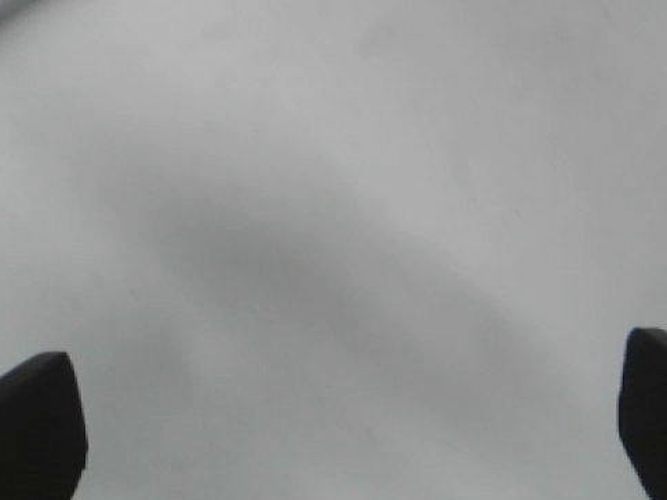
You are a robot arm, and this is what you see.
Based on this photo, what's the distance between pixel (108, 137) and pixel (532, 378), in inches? roughly 7.0in
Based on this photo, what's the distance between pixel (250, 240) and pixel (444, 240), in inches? roughly 2.9in
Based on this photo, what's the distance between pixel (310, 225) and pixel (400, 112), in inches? roughly 2.4in
